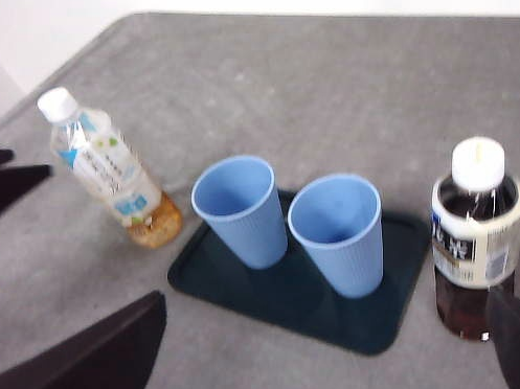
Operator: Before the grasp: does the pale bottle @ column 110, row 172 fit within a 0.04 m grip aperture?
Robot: No.
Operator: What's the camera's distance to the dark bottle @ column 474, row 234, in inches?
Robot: 11.8 in.
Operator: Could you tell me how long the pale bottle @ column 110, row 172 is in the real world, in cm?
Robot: 20.6 cm.
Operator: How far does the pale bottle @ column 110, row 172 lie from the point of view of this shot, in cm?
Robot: 47.4 cm.
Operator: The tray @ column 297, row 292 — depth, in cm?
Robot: 48.3 cm.
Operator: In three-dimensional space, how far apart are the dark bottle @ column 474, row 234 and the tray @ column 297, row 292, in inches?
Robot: 9.2 in.
